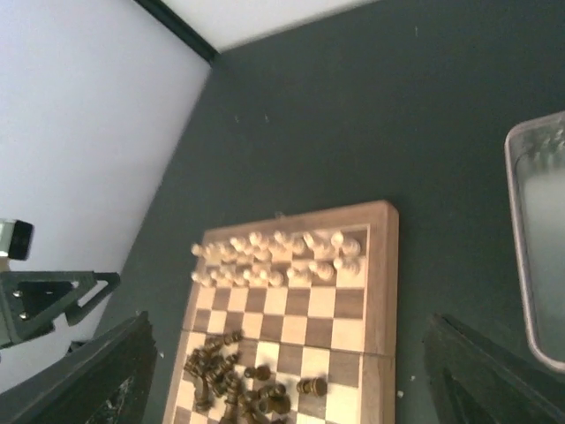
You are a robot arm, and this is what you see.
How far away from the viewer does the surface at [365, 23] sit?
The camera is 0.498 meters from the surface at [365, 23].

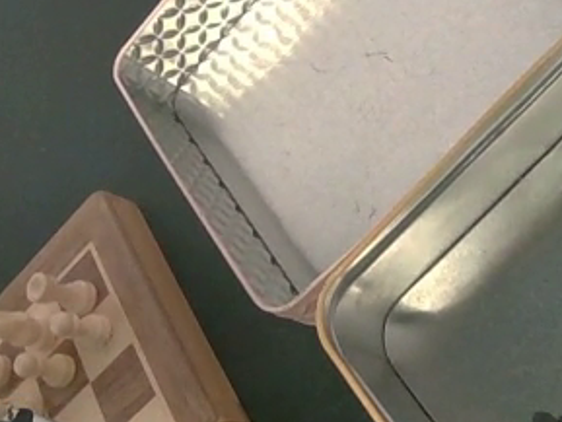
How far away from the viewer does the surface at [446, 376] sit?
The camera is 0.287 meters from the surface at [446, 376].

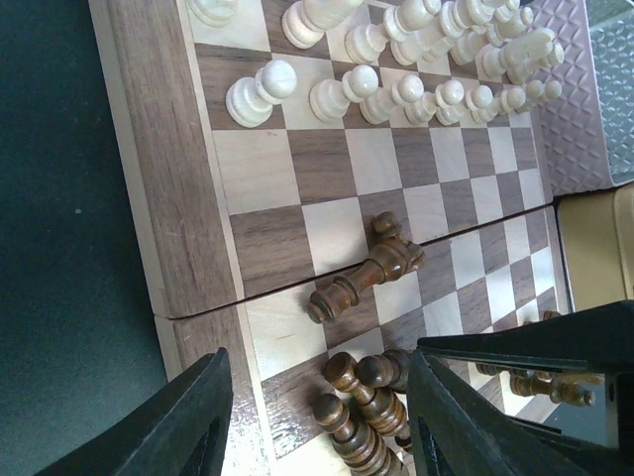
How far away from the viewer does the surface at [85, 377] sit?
The camera is 0.124 meters from the surface at [85, 377].

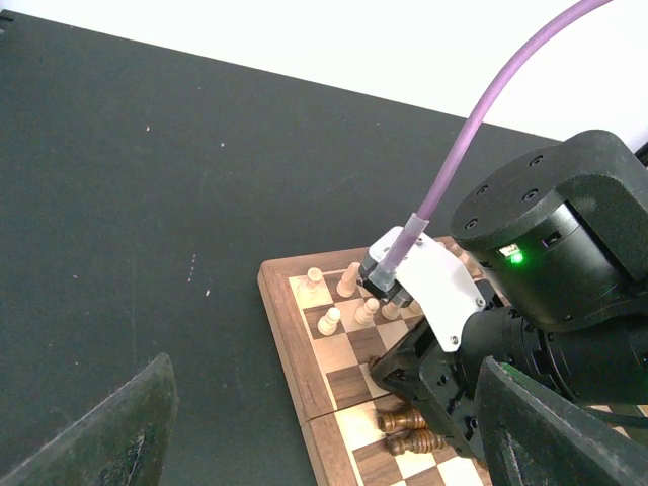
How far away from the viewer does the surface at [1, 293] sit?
The camera is 0.306 meters from the surface at [1, 293].

